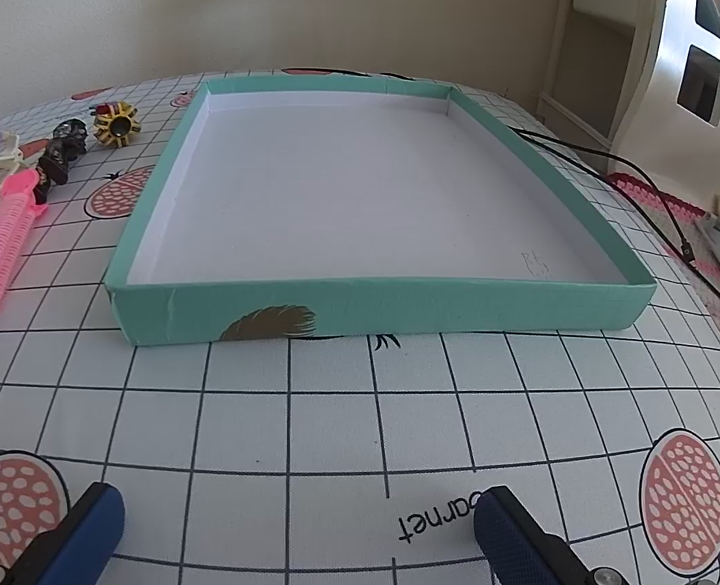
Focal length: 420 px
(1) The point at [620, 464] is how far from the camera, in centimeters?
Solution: Approximately 12.6 centimeters.
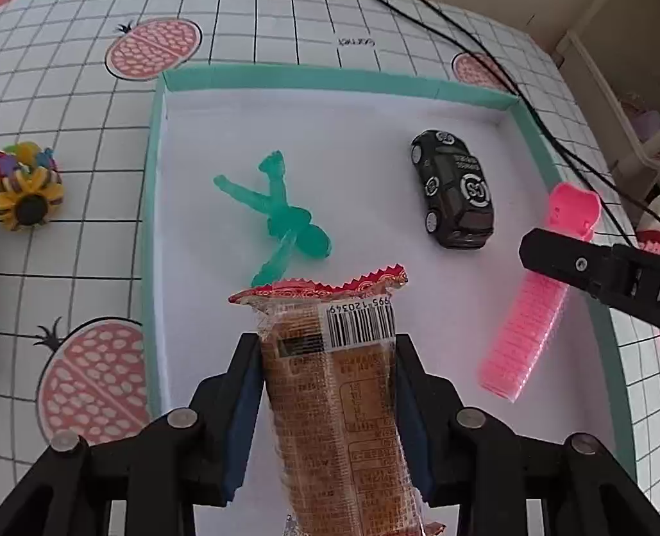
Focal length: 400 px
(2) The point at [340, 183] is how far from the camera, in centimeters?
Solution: Approximately 20.4 centimeters.
